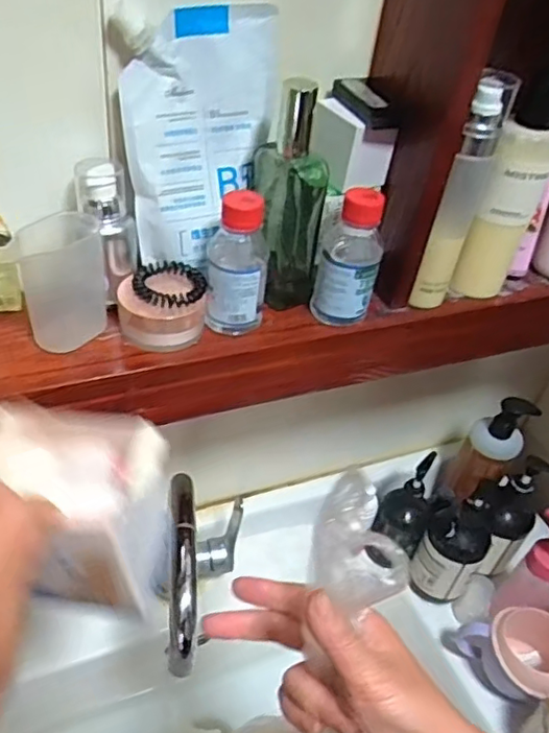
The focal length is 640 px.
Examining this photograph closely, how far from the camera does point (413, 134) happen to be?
482 mm

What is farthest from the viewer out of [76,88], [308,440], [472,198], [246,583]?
[308,440]

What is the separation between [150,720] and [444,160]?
0.765 m

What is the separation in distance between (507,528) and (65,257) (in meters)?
0.606

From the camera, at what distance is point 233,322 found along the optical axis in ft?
1.573

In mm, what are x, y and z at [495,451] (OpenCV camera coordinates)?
(276, 109, 817)

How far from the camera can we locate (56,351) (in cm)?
45.4

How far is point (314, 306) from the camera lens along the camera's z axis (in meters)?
0.516

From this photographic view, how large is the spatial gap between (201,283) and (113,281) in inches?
2.69

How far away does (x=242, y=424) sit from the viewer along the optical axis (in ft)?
3.191

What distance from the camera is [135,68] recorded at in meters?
0.429

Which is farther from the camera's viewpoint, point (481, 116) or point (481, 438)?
point (481, 438)

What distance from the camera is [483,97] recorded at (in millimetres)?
455

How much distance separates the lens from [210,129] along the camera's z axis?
0.469 metres

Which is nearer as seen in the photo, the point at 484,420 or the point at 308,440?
the point at 484,420

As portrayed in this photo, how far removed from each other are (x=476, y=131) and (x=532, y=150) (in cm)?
5.4

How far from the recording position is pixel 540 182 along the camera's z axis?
508 mm

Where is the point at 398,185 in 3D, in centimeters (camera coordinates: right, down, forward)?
(9.3, -13.6, 50.6)

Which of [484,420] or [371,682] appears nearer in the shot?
[371,682]

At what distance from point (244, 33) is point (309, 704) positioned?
43.0 centimetres

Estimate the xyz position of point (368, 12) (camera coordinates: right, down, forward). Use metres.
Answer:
(0.066, -0.253, 0.489)

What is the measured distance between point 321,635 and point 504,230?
0.363m

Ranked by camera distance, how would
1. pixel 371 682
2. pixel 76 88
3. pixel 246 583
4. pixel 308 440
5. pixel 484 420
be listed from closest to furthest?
1. pixel 371 682
2. pixel 246 583
3. pixel 76 88
4. pixel 484 420
5. pixel 308 440
